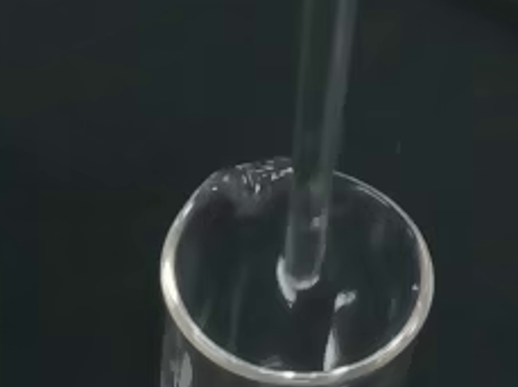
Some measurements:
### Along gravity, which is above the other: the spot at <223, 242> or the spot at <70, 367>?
The spot at <223, 242>

